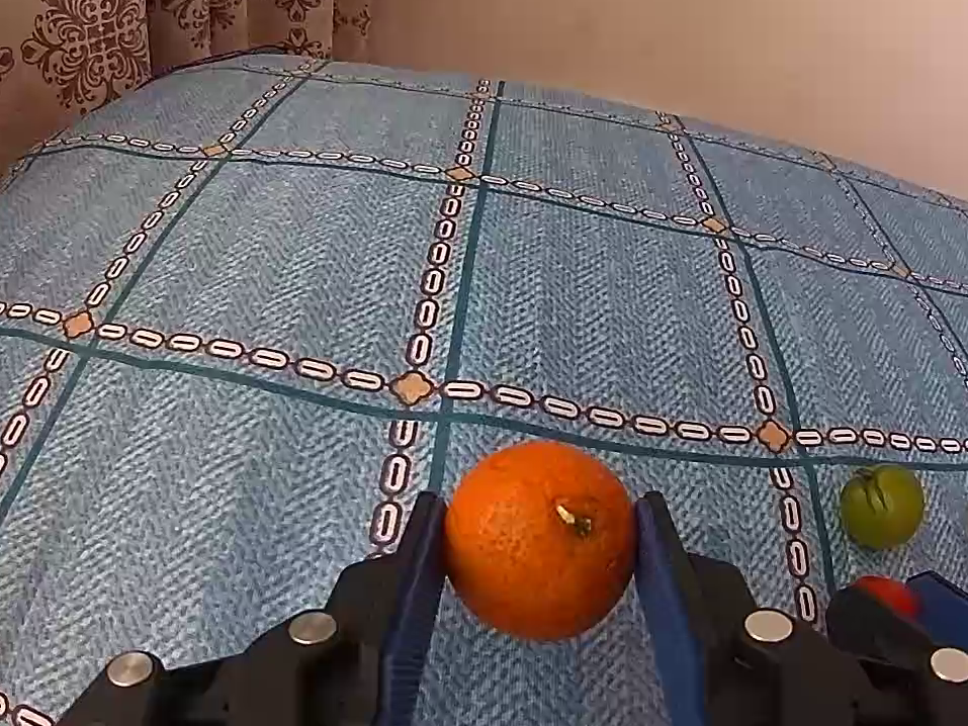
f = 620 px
If a marble started at the green fruit near x=882, y=503 and rolled straight toward the right edge of the photo, would it cross the photo's centre line?
no
If the orange near x=539, y=521 were nudged slightly leftward in the image, would it get farther sideways from the green fruit near x=882, y=503?
yes
Which direction should the green fruit near x=882, y=503 be pushed, away from the camera or toward the camera, so it ends up the same distance from the lens as the orange near x=539, y=521?
toward the camera
Adding atmospheric haze in post, where far objects fade toward gray, which of the green fruit near x=882, y=503 or the orange near x=539, y=521 would fade more toward gray?
the green fruit
